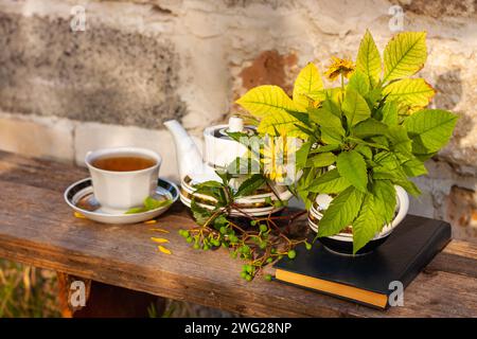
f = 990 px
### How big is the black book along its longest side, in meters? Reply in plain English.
Around 0.21 metres long.

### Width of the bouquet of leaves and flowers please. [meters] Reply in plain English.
Approximately 0.26 metres.

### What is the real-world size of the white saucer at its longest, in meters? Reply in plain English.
It measures roughly 0.16 metres.

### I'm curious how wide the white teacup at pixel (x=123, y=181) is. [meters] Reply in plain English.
Approximately 0.09 metres.

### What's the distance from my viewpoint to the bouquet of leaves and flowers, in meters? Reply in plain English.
About 1.15 metres from the camera.

